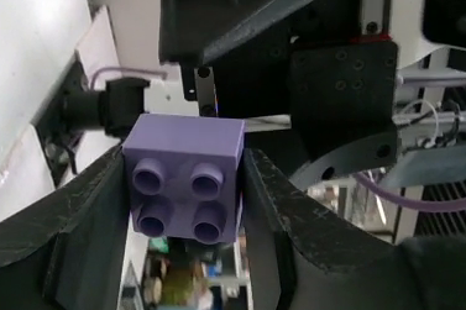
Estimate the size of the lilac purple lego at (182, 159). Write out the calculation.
Actual span: about 3.5 cm
Opposite edges: (178, 236), (185, 116)
Span in the image = sqrt((185 - 178)^2 + (236 - 116)^2) = 120 px
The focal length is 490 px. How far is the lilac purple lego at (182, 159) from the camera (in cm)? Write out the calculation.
Depth = focal length * actual span / span in the image = 490 * 3.5 / 120 = 14.3 cm
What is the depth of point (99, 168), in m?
0.122
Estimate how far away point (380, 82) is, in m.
0.226
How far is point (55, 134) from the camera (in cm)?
69.1
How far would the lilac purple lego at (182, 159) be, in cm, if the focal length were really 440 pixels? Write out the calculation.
Depth = focal length * actual span / span in the image = 440 * 3.5 / 120 = 12.8 cm
